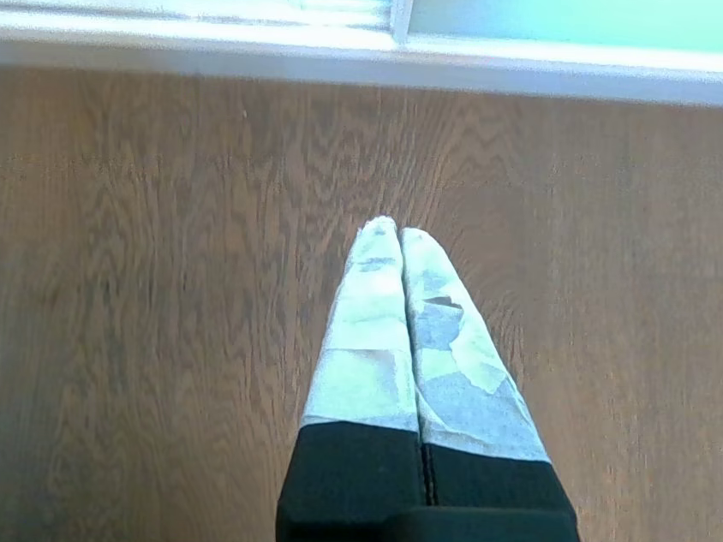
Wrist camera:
Operator: Estimate the real-world distance between the spot at pixel 176,20 and the spot at pixel 234,179.
Robot: ~18.5 cm
Operator: How far back from the lens is the spot at pixel 596,445?
Robot: ~62.2 cm
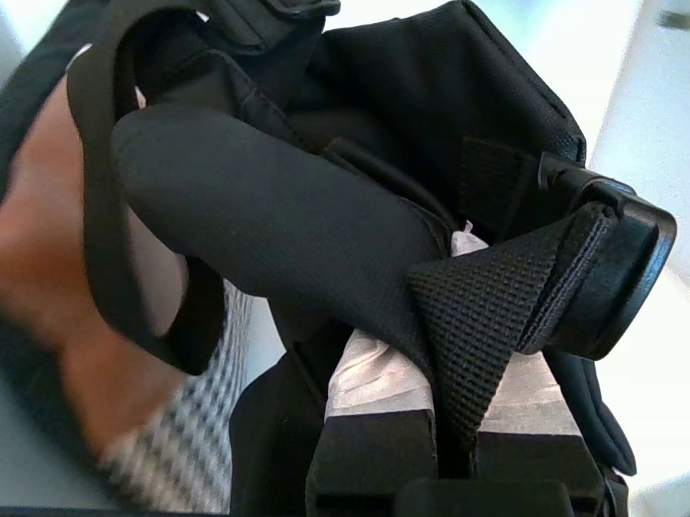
Operator: Estimate the real-world distance between the spot at pixel 681,194 and the spot at pixel 649,173.
Robot: ~6.9 cm
Operator: How far back from the lens is the spot at pixel 649,173?
Robot: ~75.6 cm
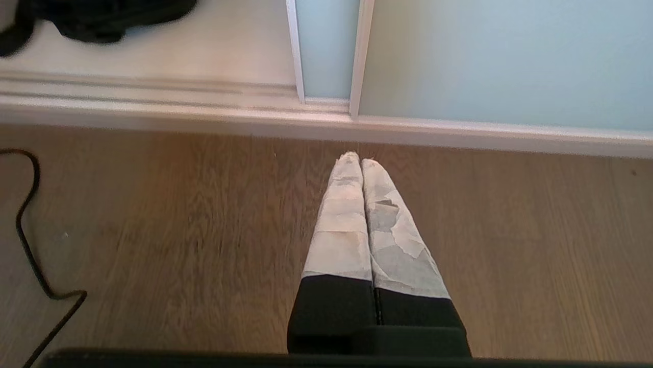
Operator: Estimate the real-world distance between the spot at pixel 251,214 and the spot at pixel 50,160.
Robot: ~49.5 cm
Operator: How far back from the lens is the spot at pixel 450,126?
Robot: ~72.4 cm
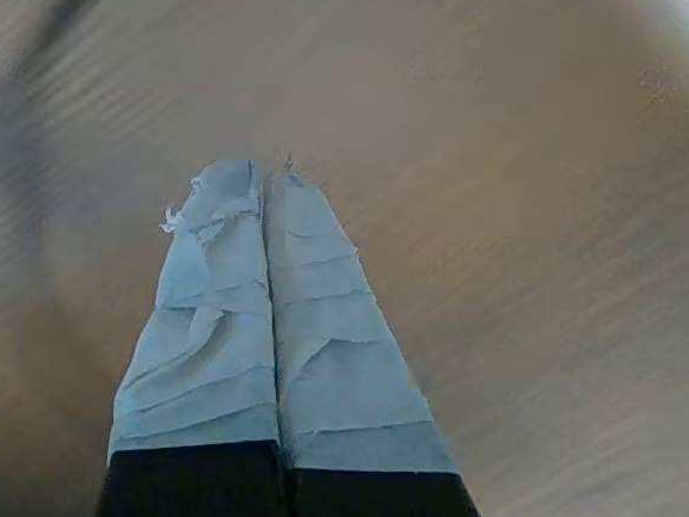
Operator: Estimate the real-world distance between the spot at pixel 496,447 and the spot at pixel 672,291.
Robot: ~20.1 cm
Operator: How far back from the lens is the spot at pixel 496,447?
Robot: ~72.9 cm
